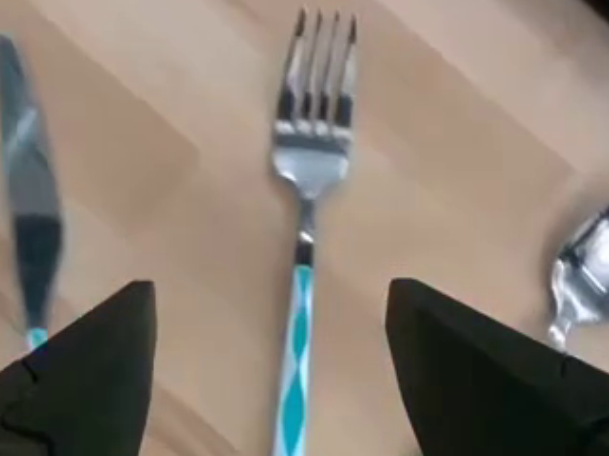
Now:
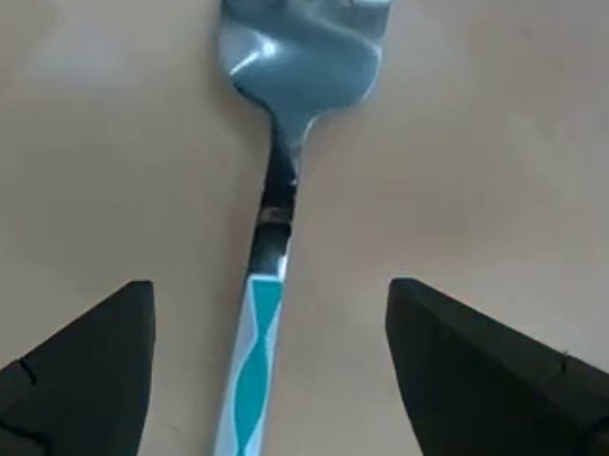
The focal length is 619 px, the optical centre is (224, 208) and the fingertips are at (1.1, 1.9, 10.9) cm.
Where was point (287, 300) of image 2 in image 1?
[317, 279]
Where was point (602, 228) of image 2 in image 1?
[472, 238]
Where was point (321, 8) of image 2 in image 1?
[320, 140]
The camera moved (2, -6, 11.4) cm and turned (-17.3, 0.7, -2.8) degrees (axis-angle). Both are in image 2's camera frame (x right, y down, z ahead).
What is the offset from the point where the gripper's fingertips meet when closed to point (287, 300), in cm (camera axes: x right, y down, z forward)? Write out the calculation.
Same point in image 1: (317, 279)
Lens distortion: small
Without the rotation = (317, 279) rotated by (17.3, -0.7, 2.8) degrees = (311, 95)
Parallax in y = 95 - 300 = -205 px
Pixels from centre = 95 - 208 = -113 px
Depth = (focal length * move down - pixels from centre * move ahead) / parallax = (619 * (-6) - (-113) * 11.4) / (-205) = (-3714 - (-1288.2)) / (-205) = -2425.8 / (-205) = 11.8 cm
Right of the camera = (x - centre x) * depth / focal length = (287 - 224) * 11.8 / 619 = 1.2 cm
Down from the camera = (y - centre y) * depth / focal length = (300 - 208) * 11.8 / 619 = 1.8 cm
From the fingertips = (right, down, depth) - fingertips = (1.2, 1.8, 11.8) - (1.1, 1.9, 10.9) = (0.1, -0.1, 0.9) cm
Between the fingers? maybe
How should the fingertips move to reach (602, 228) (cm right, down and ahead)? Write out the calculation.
Same point in image 1: (472, 238)
Lens distortion: small
Without the rotation = (472, 238) rotated by (17.3, -0.7, 2.8) degrees = (473, 60)
Parallax in y = 60 - 228 = -168 px
Pixels from centre = 60 - 208 = -148 px
Depth = (focal length * move down - pixels from centre * move ahead) / parallax = (619 * (-6) - (-148) * 11.4) / (-168) = (-3714 - (-1687.2)) / (-168) = -2026.8 / (-168) = 12.1 cm
Right of the camera = (x - centre x) * depth / focal length = (602 - 224) * 12.1 / 619 = 7.4 cm
Down from the camera = (y - centre y) * depth / focal length = (228 - 208) * 12.1 / 619 = 0.4 cm
From the fingertips = (right, down, depth) - fingertips = (7.4, 0.4, 12.1) - (1.1, 1.9, 10.9) = (6.3, -1.5, 1.2) cm
Between the fingers? no
